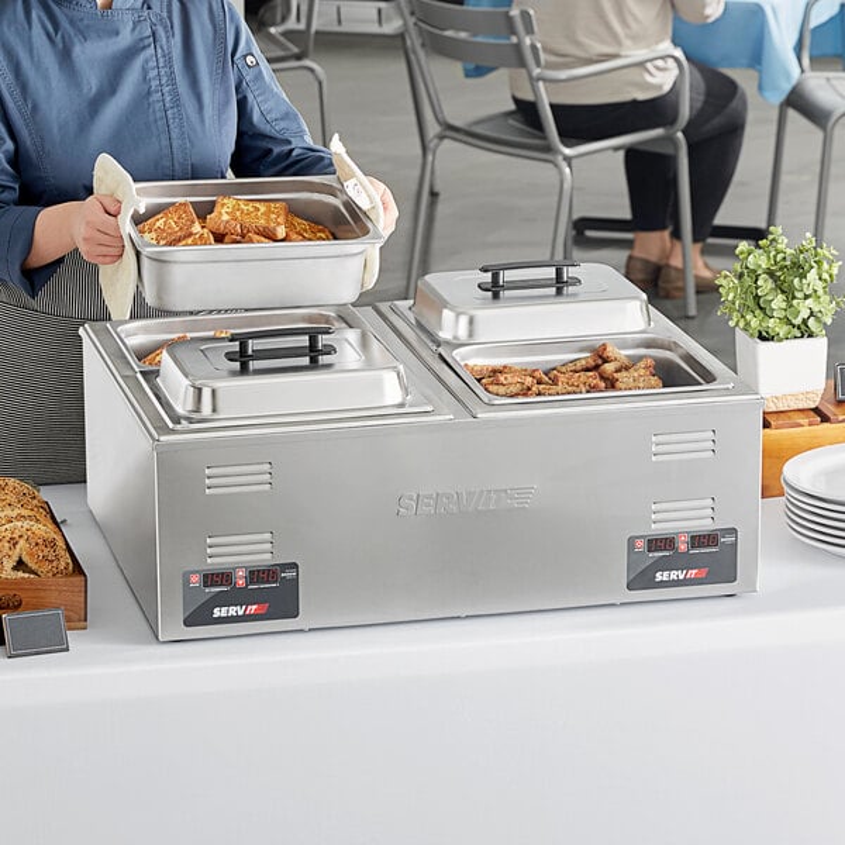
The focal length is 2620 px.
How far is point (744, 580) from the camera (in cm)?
315.7
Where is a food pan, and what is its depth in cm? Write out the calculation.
Pixel: (562, 352)
Edge pixels: (449, 364), (723, 383)
Apparent size = √((723 - 449)² + (383 - 364)²) = 275 px
Physical size ≈ 34.3 cm
Depth = focal length · physical size / apparent size = 2620 · 34.3 / 275 = 326.8 cm
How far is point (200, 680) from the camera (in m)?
2.99
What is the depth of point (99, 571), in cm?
324.4
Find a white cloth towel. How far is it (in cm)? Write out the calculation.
Pixel: (128, 261)
Edge pixels: (114, 159), (123, 318)
Apparent size = √((123 - 114)² + (318 - 159)²) = 159 px
Physical size ≈ 20.4 cm
Depth = focal length · physical size / apparent size = 2620 · 20.4 / 159 = 336.2 cm
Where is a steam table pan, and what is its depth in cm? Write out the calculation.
Pixel: (257, 261)
Edge pixels: (138, 255), (383, 238)
Apparent size = √((383 - 138)² + (255 - 238)²) = 246 px
Physical size ≈ 29.5 cm
Depth = focal length · physical size / apparent size = 2620 · 29.5 / 246 = 314.2 cm
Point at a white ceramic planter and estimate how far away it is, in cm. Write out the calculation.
Pixel: (783, 369)
Edge pixels: (737, 354), (824, 383)
Apparent size = √((824 - 737)² + (383 - 354)²) = 92 px
Physical size ≈ 12.7 cm
Depth = focal length · physical size / apparent size = 2620 · 12.7 / 92 = 361.7 cm
